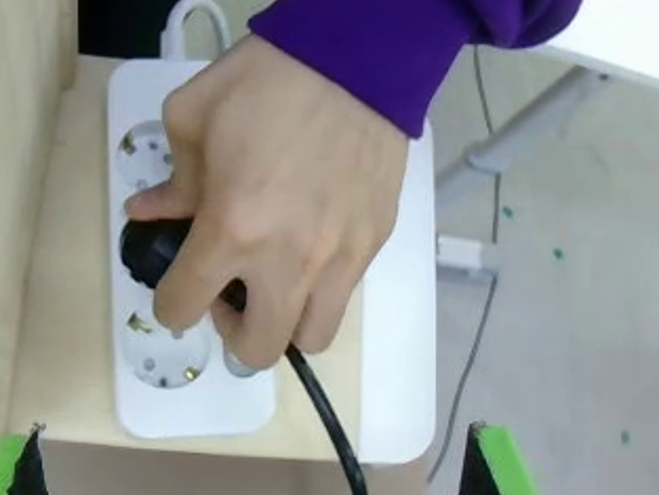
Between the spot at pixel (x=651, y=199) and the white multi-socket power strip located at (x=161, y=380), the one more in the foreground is the white multi-socket power strip located at (x=161, y=380).
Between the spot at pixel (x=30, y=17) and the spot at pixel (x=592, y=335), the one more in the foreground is the spot at pixel (x=30, y=17).
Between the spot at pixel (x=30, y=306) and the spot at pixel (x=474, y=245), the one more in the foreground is the spot at pixel (x=30, y=306).
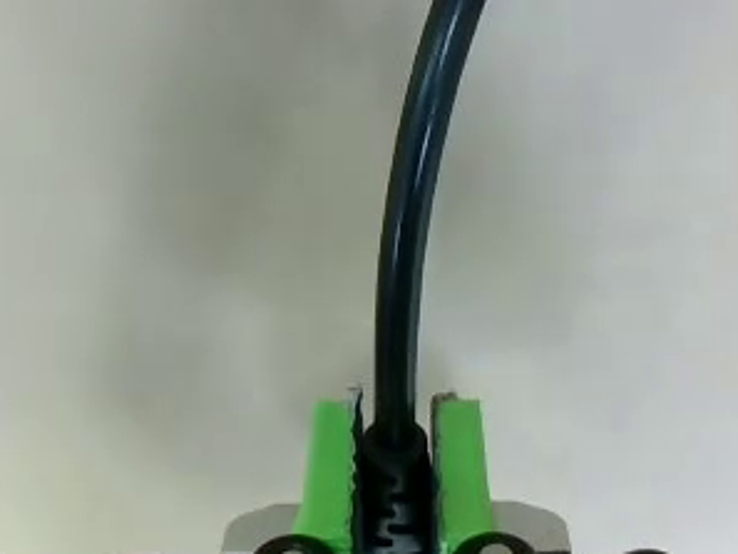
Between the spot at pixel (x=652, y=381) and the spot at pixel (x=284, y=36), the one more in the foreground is the spot at pixel (x=284, y=36).
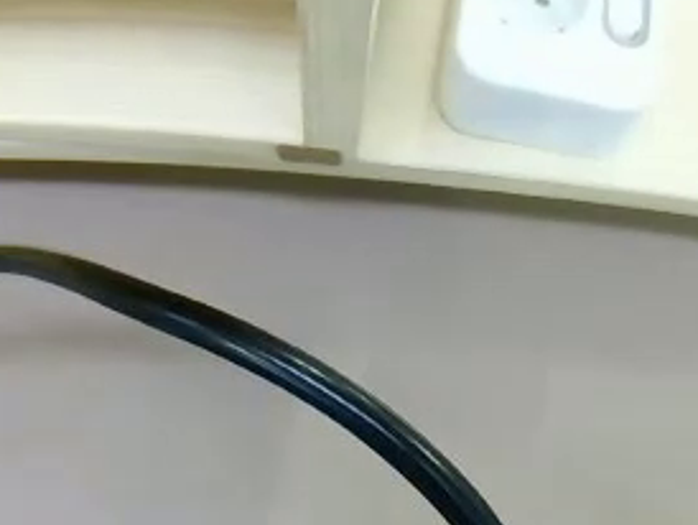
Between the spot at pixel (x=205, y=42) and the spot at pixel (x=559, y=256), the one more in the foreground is the spot at pixel (x=205, y=42).
